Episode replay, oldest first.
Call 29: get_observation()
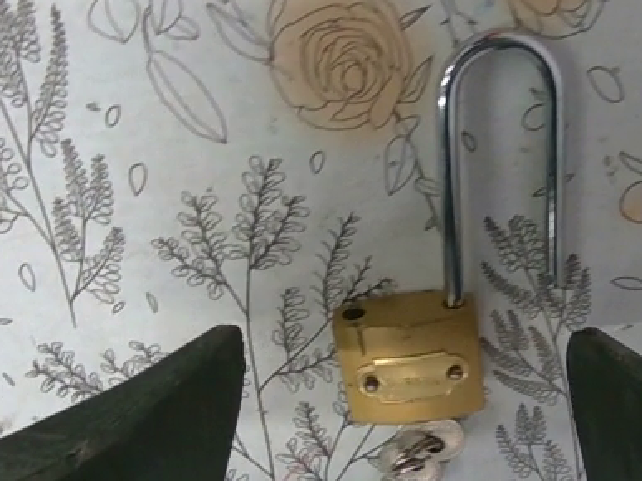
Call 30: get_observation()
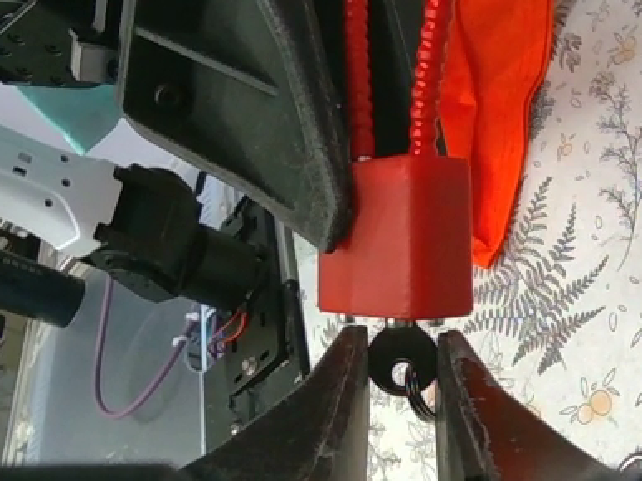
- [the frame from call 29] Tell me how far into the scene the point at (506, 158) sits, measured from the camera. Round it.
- 14 centimeters
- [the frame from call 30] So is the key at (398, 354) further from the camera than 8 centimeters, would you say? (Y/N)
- Y
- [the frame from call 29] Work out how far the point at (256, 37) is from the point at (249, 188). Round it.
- 3 centimeters
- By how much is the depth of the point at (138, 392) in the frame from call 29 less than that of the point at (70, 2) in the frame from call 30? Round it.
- 17 centimeters
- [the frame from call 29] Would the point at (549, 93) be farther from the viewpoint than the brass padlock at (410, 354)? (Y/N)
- N
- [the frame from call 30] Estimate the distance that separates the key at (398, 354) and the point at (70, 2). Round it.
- 21 centimeters
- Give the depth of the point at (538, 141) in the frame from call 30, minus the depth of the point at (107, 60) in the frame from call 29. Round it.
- 30 centimeters
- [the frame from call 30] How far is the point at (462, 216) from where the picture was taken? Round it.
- 13 centimeters
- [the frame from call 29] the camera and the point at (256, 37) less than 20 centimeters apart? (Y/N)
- Y
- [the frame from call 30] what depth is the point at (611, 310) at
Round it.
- 35 centimeters
